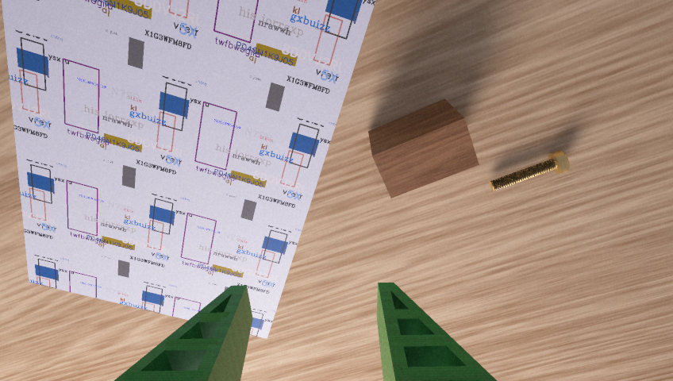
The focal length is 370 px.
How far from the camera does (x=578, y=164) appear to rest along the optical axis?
0.828 feet

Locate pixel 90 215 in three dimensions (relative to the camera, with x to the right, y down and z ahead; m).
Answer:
(-0.189, 0.019, 0.282)

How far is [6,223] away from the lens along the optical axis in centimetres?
28.7

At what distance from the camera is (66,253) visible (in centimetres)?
29.9

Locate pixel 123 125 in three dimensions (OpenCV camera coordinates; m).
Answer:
(-0.145, -0.044, 0.248)

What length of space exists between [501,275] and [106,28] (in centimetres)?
32.9

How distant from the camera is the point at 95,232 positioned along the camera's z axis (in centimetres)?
28.9

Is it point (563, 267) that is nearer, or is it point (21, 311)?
point (563, 267)

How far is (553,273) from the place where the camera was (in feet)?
0.969

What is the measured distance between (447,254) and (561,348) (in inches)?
6.19

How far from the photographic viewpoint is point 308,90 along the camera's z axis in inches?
9.22

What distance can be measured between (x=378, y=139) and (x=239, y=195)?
0.372 ft

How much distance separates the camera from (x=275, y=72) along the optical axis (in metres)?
0.230

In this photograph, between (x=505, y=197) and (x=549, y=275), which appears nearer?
(x=505, y=197)

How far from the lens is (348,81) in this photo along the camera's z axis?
0.231 m

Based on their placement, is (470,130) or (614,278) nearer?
(470,130)

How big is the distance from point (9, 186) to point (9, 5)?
0.130 metres
